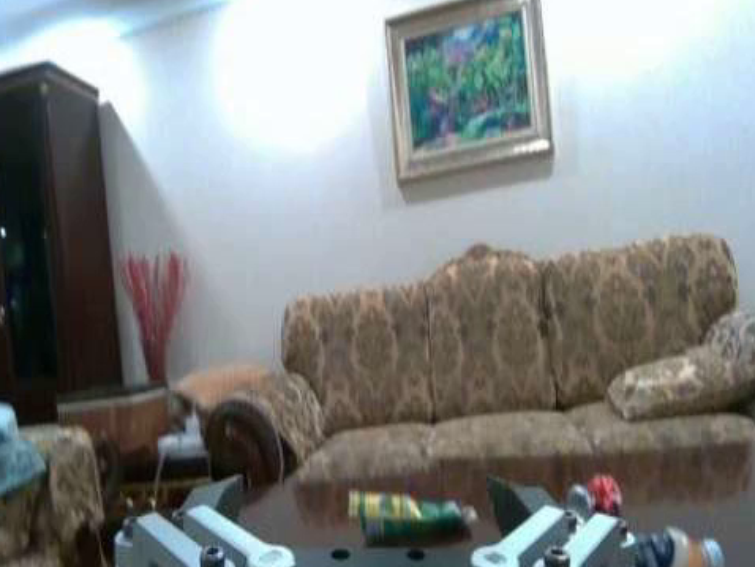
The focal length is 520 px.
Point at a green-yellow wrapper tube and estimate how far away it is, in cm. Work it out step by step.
Pixel: (389, 515)
Edge pixels: (349, 515), (465, 525)
Size in pixels = √((465 − 349)² + (525 − 515)²) = 116 px
Actual size ≈ 23.5 cm
Depth = focal length × actual size / size in pixels = 520 × 23.5 / 116 = 105.3 cm
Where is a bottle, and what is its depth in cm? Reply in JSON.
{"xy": [673, 559], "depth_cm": 67.8}
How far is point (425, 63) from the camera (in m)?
2.692
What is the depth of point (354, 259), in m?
2.832
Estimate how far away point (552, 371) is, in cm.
225.9
